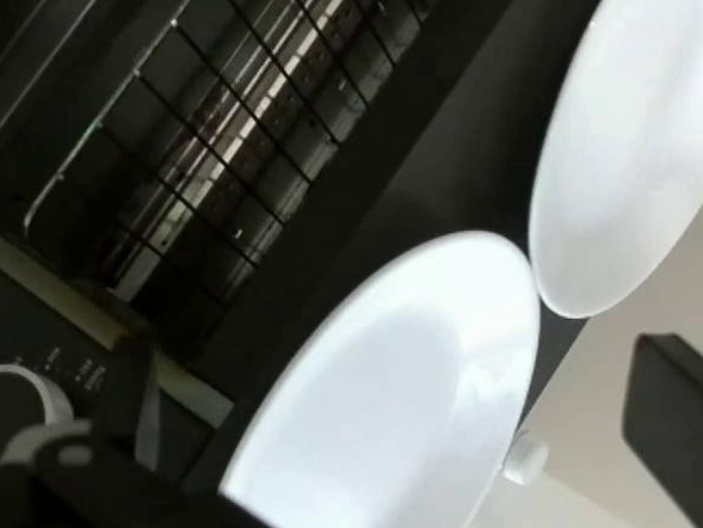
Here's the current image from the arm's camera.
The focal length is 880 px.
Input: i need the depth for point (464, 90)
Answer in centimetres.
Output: Roughly 26.7 centimetres from the viewpoint.
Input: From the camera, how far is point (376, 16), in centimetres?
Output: 42.7 centimetres.
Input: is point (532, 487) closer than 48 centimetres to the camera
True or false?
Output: False
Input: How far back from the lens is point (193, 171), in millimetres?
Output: It's roughly 361 millimetres from the lens.
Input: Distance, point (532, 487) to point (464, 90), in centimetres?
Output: Best guess: 60.7 centimetres.
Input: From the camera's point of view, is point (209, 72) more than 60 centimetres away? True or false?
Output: False
